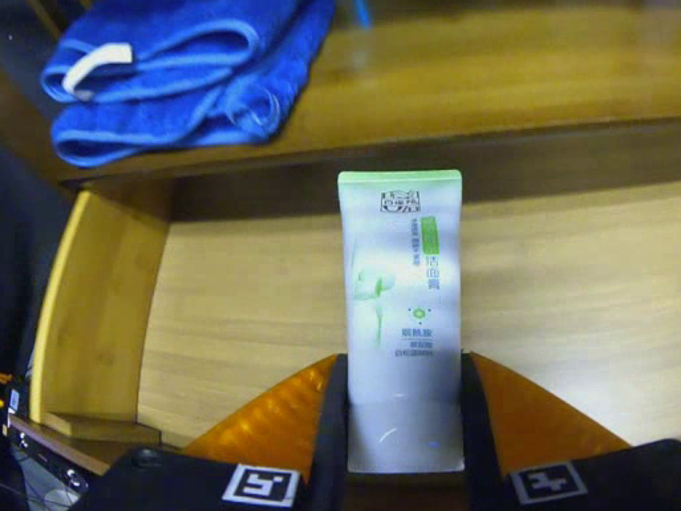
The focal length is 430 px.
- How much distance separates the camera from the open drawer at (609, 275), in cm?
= 25.2
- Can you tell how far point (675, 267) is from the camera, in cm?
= 23.5
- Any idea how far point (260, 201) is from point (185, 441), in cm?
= 24.0
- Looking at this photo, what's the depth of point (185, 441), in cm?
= 29.6
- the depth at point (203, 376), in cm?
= 31.3
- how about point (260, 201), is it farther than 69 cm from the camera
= no
